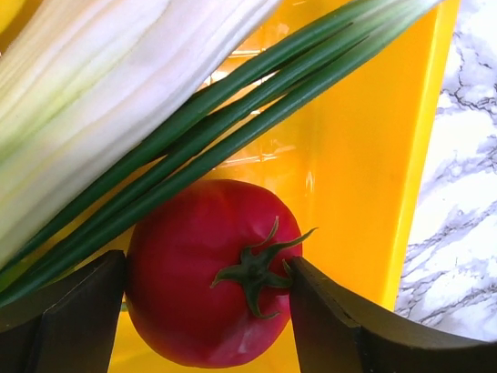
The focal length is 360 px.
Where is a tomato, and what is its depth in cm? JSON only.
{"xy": [193, 238], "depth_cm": 12.3}
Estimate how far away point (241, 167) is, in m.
0.191
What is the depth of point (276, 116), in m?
0.116
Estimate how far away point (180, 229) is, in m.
0.124
